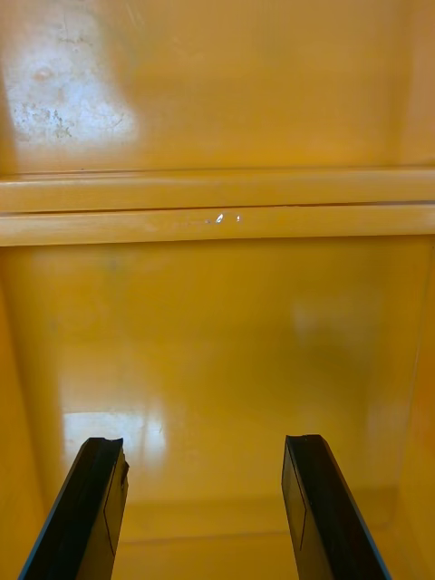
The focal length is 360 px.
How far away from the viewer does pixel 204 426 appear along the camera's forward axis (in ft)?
0.922

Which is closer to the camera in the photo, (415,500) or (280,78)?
(280,78)

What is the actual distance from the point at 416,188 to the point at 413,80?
0.096m

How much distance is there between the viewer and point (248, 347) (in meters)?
0.264

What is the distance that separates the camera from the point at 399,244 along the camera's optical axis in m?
0.247

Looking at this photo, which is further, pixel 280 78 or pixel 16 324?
pixel 16 324

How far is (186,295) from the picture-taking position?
251mm

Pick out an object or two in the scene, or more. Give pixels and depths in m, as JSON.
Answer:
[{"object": "bare bin floor", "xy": [217, 344], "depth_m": 0.262}]

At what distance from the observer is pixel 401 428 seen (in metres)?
0.289

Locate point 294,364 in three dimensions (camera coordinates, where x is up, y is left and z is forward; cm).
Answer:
(-6.3, -6.5, 27.0)

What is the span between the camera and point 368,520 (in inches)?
12.32

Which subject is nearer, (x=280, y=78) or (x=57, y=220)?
(x=57, y=220)

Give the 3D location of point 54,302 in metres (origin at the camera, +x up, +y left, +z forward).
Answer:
(-0.015, 0.108, 0.249)

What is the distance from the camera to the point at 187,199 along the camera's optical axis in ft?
0.566

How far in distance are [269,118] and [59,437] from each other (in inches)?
11.00

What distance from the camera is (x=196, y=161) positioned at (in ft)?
0.749

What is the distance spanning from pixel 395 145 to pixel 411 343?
0.146 metres

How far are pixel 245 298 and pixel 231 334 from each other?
2.9cm
